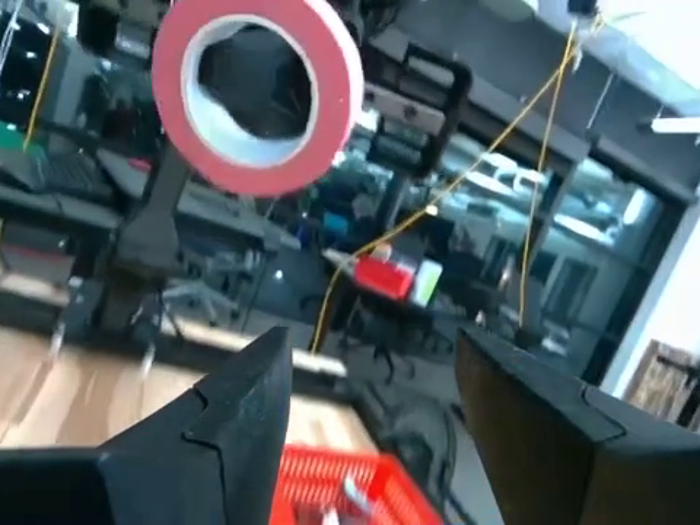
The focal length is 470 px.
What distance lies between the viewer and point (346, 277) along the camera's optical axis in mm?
2668

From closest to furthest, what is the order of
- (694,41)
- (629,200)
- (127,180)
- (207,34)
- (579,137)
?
(207,34) → (127,180) → (694,41) → (579,137) → (629,200)

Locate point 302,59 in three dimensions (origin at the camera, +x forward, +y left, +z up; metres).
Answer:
(0.143, 0.015, 0.062)

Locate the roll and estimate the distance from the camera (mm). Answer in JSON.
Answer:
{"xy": [257, 95], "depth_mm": 155}

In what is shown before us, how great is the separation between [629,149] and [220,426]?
486.3cm

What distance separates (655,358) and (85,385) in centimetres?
510.9

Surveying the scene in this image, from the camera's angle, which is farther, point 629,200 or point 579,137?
point 629,200

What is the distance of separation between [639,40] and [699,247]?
208.7 cm

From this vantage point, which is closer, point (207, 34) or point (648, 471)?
point (648, 471)

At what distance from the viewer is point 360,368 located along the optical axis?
3705mm

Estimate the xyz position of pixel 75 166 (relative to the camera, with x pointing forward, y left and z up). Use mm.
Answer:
(1195, 713, 247)

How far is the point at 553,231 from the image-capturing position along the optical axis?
13.717 ft

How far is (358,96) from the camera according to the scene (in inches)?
5.44

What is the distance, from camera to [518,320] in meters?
3.241

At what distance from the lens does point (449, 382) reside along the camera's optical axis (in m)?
4.094

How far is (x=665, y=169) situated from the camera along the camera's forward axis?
431.3 cm

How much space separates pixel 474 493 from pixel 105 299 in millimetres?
2458

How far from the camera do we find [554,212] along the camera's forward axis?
4131 mm
